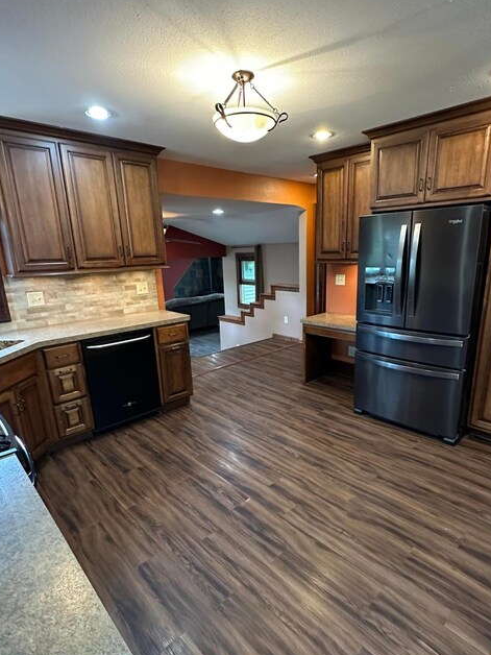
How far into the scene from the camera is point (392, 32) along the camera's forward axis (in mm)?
1686

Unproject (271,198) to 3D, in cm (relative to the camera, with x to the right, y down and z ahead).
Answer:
(36, -164, 483)

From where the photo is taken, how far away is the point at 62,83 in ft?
7.20

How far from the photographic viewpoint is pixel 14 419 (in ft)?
7.86

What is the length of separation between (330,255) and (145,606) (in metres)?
3.24

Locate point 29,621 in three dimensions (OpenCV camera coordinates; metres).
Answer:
(-0.36, 0.49, 0.61)

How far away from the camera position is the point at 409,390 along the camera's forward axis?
2880 millimetres

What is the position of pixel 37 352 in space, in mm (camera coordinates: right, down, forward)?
(-1471, 185, 2705)

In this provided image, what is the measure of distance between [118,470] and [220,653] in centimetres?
150

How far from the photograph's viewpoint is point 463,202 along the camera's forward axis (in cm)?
260

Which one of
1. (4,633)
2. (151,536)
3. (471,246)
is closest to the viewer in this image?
(4,633)

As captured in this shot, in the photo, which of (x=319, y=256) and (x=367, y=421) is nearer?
(x=367, y=421)

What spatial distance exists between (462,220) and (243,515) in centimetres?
238

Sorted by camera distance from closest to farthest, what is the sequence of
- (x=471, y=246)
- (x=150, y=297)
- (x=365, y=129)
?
(x=471, y=246)
(x=365, y=129)
(x=150, y=297)

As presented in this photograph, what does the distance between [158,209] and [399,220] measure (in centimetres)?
210

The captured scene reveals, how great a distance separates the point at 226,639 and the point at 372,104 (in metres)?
3.07

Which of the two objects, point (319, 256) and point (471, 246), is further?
point (319, 256)

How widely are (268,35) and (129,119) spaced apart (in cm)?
137

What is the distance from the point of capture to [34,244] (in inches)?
114

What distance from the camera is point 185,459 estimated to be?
274cm

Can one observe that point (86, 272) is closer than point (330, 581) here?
No

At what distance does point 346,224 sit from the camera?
3.62m

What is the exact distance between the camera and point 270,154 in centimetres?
370
